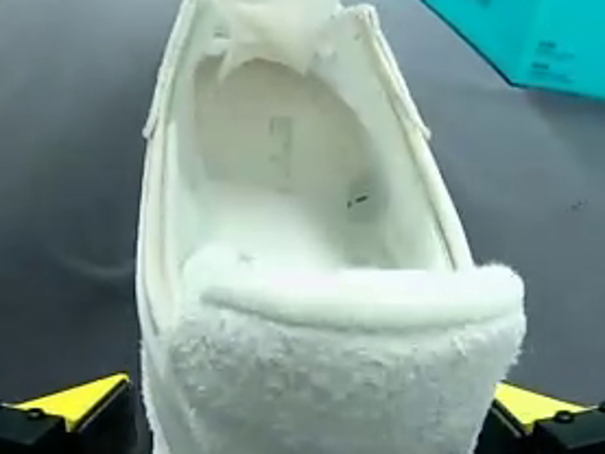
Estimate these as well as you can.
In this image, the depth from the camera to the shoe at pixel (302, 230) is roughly 184 mm.
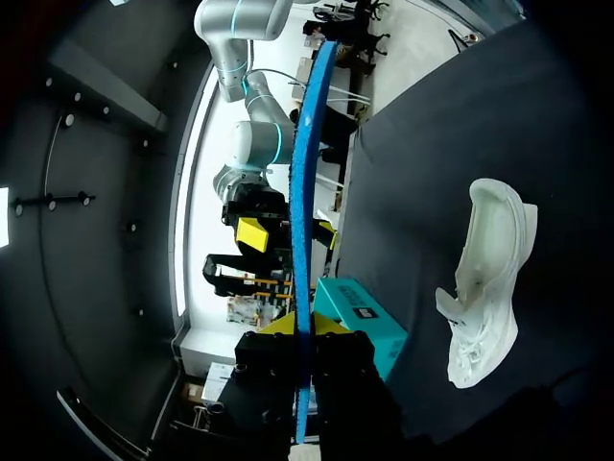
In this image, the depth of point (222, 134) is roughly 2779 mm.
